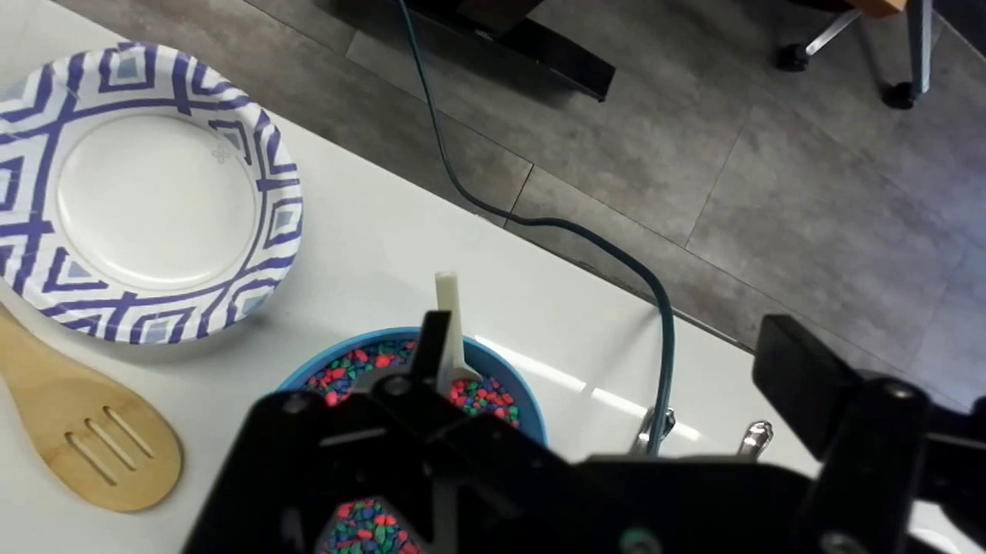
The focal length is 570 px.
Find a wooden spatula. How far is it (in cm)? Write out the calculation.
Position in the image: (104, 439)
Edges: (44, 461), (101, 374)
Apparent span = √((101 - 44)² + (461 - 374)²) = 104 px
Actual span ≈ 5.8 cm
Depth = focal length · actual span / apparent span = 570 · 5.8 / 104 = 31.8 cm
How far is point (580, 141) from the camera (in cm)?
131.6
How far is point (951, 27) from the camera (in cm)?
157.5
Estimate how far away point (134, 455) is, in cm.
33.4
